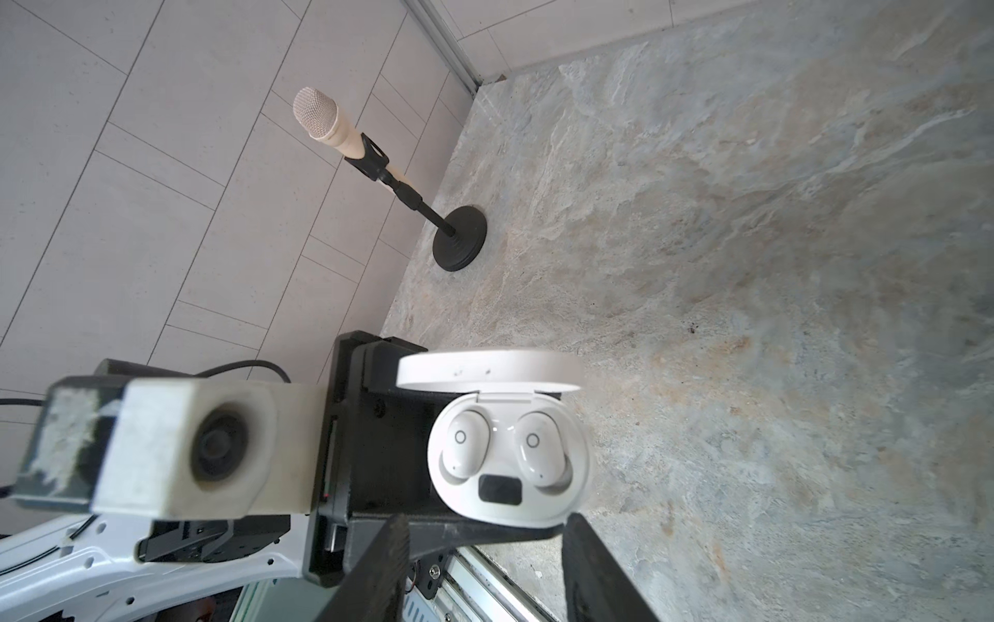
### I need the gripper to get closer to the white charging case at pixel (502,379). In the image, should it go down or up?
Up

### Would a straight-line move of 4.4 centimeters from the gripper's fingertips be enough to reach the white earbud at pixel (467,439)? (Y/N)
Y

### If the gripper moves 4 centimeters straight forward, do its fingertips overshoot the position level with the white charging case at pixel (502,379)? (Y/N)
Y

